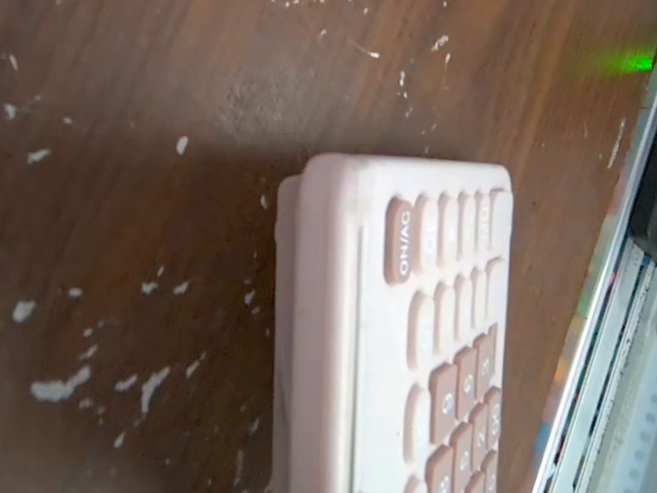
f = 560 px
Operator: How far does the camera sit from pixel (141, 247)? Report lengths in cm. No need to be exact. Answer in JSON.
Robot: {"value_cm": 13}
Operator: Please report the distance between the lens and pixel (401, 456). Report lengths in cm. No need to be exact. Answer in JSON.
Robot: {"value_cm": 10}
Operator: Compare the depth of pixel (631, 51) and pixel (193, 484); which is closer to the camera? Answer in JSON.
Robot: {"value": "pixel (193, 484)"}
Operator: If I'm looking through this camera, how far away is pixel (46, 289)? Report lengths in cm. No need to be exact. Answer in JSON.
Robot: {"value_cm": 12}
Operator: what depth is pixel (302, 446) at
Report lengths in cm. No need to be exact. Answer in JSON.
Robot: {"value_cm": 8}
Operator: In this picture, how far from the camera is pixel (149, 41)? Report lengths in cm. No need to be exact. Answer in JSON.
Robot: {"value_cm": 12}
